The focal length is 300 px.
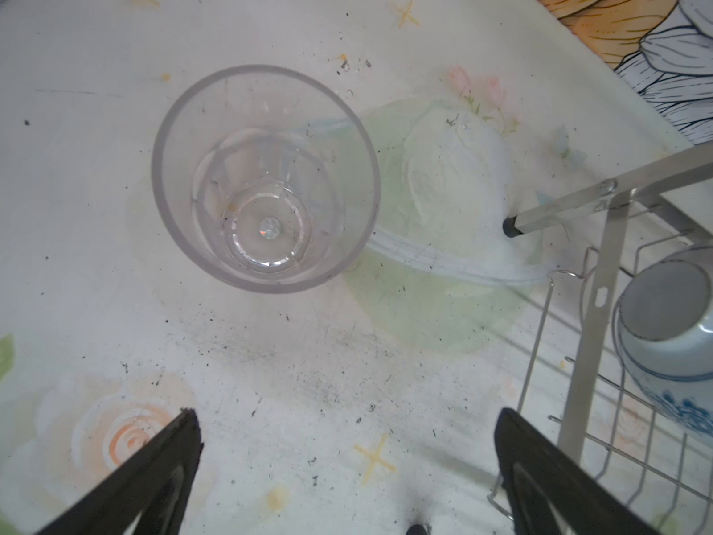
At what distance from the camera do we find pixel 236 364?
18.2cm

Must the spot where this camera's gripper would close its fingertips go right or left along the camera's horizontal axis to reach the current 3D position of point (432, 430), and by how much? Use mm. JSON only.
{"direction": "right", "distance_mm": 56}

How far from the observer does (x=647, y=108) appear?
345 millimetres

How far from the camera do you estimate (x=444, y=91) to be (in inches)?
10.05

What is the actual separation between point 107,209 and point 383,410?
20.6 centimetres

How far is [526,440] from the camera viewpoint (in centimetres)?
8.4

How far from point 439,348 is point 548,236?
0.478 feet

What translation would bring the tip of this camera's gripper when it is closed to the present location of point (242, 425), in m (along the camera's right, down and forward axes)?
(-0.065, 0.039, 0.084)

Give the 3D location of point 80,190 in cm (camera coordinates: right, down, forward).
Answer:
(-15.7, -4.1, 16.5)

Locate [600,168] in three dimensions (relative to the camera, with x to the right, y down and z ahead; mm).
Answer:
(247, -94, 307)

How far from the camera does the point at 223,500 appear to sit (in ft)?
0.57

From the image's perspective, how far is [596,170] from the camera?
0.998 feet

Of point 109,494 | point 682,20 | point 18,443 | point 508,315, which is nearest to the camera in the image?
point 109,494

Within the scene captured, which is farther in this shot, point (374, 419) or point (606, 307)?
point (374, 419)

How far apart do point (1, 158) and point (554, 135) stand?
16.20 inches

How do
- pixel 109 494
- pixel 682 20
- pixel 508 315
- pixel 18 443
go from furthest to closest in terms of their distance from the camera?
pixel 682 20, pixel 508 315, pixel 18 443, pixel 109 494

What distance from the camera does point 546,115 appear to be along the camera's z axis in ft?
0.95

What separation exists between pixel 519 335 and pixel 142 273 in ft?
0.90

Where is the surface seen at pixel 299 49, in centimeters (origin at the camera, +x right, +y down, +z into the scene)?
(-4.3, -15.1, 21.7)

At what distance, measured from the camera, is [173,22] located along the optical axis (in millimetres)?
190

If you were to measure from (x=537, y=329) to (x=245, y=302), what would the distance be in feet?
0.77

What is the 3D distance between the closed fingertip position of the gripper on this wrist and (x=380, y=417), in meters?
0.12

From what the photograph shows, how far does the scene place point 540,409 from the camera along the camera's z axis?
249 mm

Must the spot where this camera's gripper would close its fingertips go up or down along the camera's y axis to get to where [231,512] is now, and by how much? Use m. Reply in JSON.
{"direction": "down", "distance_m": 0.082}

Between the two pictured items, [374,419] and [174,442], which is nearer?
[174,442]

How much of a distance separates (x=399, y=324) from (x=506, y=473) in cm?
12.7

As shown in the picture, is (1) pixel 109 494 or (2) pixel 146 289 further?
(2) pixel 146 289
